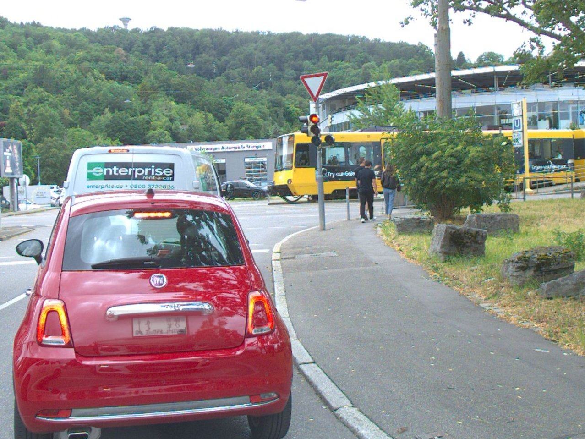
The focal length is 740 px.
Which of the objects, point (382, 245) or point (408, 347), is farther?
point (382, 245)

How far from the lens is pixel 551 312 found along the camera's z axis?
767 centimetres

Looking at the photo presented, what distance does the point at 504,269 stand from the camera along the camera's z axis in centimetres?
994

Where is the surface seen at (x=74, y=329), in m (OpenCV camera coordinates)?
(-1.21, 0.58, 4.10)

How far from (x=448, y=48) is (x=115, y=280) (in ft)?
59.4

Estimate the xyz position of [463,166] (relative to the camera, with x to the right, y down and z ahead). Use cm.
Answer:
(408, -122, 1780)

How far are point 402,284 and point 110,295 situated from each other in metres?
6.46

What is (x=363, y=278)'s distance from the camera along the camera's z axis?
10.5 meters

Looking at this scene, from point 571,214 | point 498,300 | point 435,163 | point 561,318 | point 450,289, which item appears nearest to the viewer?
point 561,318

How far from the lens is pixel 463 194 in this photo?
18.7 m

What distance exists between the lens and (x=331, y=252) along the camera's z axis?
45.2ft

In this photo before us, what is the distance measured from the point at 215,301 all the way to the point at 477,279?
20.7 feet

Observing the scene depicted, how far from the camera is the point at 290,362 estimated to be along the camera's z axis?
13.9 ft

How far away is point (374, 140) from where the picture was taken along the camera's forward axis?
126 feet

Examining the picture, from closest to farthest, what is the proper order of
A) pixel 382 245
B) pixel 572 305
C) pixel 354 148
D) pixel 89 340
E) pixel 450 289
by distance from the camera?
pixel 89 340, pixel 572 305, pixel 450 289, pixel 382 245, pixel 354 148

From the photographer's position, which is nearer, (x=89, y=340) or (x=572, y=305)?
(x=89, y=340)

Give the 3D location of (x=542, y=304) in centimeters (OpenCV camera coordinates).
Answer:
(268, 86, 805)

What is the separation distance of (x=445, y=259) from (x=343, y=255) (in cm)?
251

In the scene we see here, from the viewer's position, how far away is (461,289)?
9.35 metres

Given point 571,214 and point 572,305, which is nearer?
point 572,305

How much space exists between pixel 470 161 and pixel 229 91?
20.6 metres

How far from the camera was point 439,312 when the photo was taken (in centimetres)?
819

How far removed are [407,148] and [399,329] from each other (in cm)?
1164
